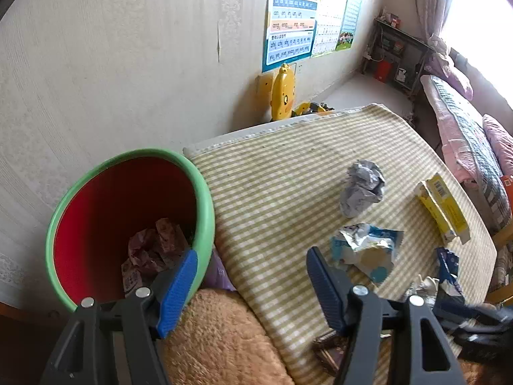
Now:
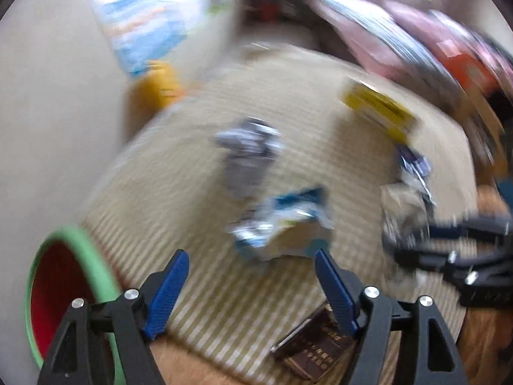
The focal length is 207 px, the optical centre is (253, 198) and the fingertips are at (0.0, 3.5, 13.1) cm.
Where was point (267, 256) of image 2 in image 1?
[351, 261]
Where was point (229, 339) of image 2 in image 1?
[291, 312]
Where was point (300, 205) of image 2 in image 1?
[384, 238]
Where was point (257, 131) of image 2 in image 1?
[376, 175]
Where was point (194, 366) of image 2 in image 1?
[250, 323]
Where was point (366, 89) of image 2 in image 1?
[441, 182]
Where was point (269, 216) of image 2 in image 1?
[363, 235]
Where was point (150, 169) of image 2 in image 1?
[271, 153]
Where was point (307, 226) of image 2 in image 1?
[383, 254]
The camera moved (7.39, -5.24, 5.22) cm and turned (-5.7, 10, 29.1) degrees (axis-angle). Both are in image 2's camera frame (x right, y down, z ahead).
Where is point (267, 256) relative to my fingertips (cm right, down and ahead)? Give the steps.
Same point in image 1: (351, 261)
Lens distortion: large, but it mostly cancels out here
With the camera's turn undone = (351, 261) rotated by (5.7, -10, -29.1) degrees = (322, 194)
Parallax in y = 194 - 256 = -62 px
Pixels from centre = 194 - 198 = -4 px
Depth = (focal length * move down - pixels from centre * move ahead) / parallax = (207 * (-5.24) - (-4) * 5.22) / (-62) = (-1084.68 - (-20.88)) / (-62) = -1063.8 / (-62) = 17.2 cm
Right of the camera = (x - centre x) * depth / focal length = (267 - 253) * 17.2 / 207 = 1.2 cm
Down from the camera = (y - centre y) * depth / focal length = (256 - 198) * 17.2 / 207 = 4.8 cm
From the fingertips = (right, down, depth) - fingertips = (1.2, 4.8, 17.2) - (0.0, 3.5, 13.1) = (1.2, 1.3, 4.1) cm
Between the fingers? no
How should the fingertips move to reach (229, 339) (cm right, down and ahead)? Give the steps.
Same point in image 1: (291, 312)
Lens distortion: too large to triangulate
Depth ~ 15.1 cm
Right of the camera ~ -2.1 cm
Down from the camera ~ 12.5 cm
From the fingertips = (right, down, depth) - fingertips = (-2.1, 12.5, 15.1) - (0.0, 3.5, 13.1) = (-2.1, 9.0, 2.0) cm
Between the fingers? no
